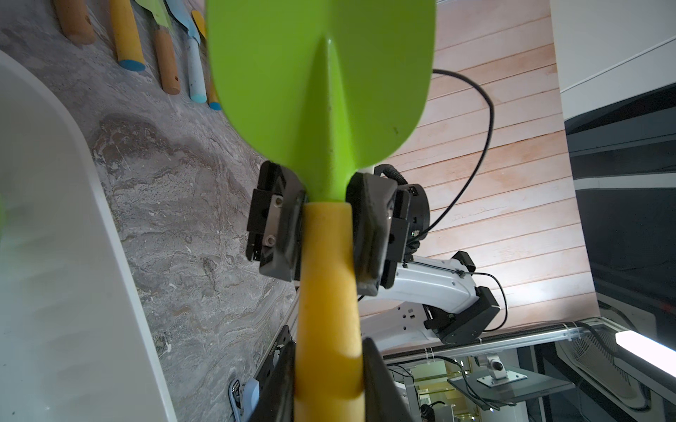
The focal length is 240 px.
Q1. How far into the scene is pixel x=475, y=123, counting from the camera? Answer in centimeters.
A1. It's about 71 cm away.

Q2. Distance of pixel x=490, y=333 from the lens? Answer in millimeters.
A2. It's roughly 766 mm from the lens.

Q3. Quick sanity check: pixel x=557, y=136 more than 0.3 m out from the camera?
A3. yes

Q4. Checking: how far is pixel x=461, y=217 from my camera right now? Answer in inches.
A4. Close to 29 in.

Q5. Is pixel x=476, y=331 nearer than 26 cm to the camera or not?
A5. no

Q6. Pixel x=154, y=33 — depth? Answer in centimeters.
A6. I'd say 33 cm.

